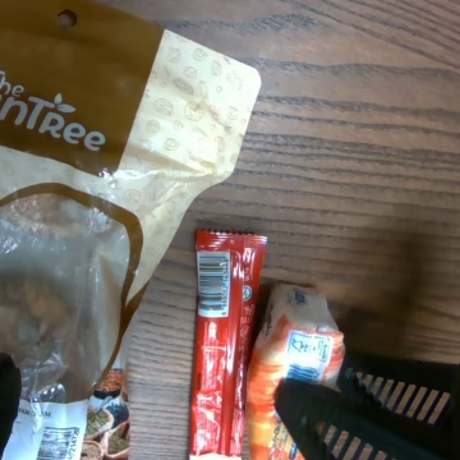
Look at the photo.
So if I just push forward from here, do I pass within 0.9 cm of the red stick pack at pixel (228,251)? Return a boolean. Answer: False
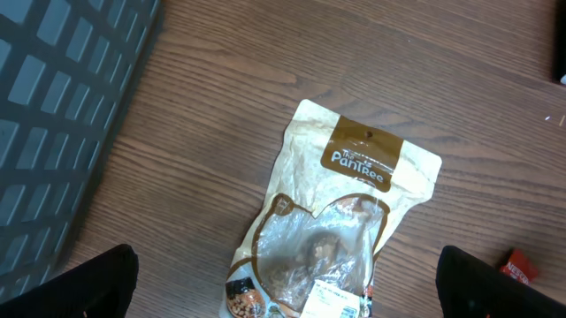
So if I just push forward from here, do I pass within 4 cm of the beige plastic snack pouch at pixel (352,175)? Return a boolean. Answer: False
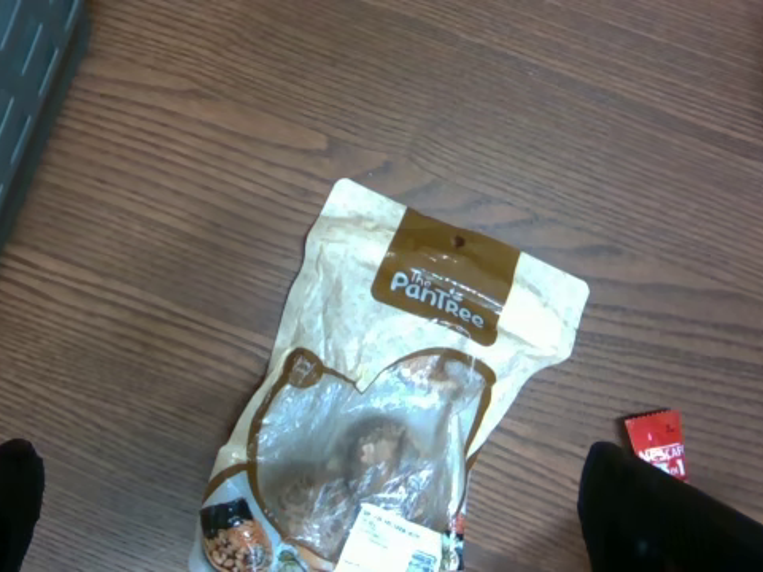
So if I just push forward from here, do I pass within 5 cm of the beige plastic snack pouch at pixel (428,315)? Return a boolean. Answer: False
